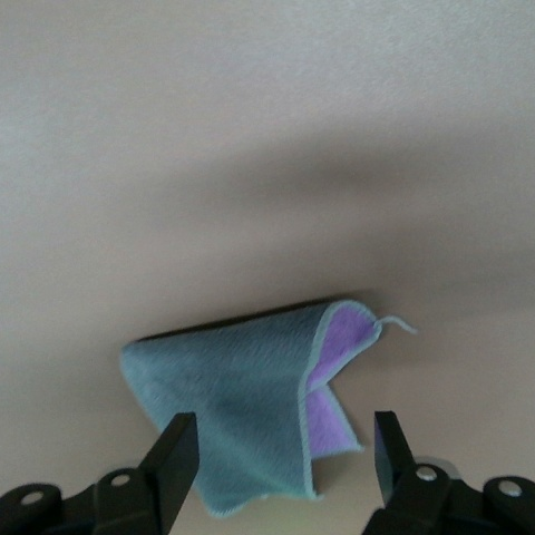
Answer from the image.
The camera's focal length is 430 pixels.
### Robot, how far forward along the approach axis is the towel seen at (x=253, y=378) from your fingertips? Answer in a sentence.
Looking down the gripper's axis, the fingertips are behind the towel seen at (x=253, y=378) by 9.0 cm.

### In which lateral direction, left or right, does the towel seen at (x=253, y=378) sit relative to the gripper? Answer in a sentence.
For alignment with the towel seen at (x=253, y=378), the direction of travel is left.

